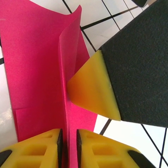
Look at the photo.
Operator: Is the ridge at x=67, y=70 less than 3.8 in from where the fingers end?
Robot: yes
